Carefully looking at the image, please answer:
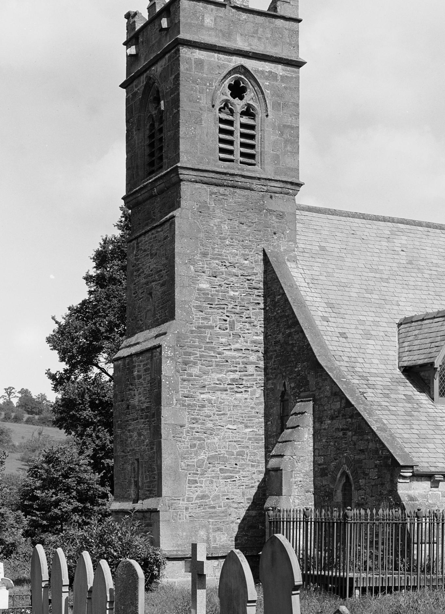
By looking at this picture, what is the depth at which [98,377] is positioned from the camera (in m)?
42.4

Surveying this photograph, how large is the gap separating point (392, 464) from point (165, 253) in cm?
898

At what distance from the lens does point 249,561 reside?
2742 cm

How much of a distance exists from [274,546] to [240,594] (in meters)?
1.09

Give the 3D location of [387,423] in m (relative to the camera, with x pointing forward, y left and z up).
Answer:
(23.95, -3.79, -2.68)

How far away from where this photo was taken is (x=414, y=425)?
2440 cm

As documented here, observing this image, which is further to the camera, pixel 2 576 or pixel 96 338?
pixel 96 338

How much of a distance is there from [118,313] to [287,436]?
58.7 feet

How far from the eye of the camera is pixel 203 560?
14.2 m

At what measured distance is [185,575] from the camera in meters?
25.1

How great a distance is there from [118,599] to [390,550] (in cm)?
810

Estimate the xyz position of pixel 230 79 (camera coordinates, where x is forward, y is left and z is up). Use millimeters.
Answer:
(28442, -228, 6245)

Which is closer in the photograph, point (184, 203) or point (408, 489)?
point (408, 489)

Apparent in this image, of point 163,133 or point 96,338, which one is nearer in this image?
point 163,133

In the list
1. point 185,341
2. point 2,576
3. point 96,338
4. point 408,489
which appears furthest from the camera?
point 96,338

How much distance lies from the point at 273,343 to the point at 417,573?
862cm

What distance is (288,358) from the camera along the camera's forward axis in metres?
26.7

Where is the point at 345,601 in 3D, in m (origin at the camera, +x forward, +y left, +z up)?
(19.12, -2.25, -5.43)

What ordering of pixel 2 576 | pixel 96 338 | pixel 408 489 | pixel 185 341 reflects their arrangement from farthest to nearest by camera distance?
pixel 96 338 → pixel 185 341 → pixel 408 489 → pixel 2 576

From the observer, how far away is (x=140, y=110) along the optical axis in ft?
99.6

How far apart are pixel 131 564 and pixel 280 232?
14.9 meters

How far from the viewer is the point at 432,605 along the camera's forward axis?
17.9m

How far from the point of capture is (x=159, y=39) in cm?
2901
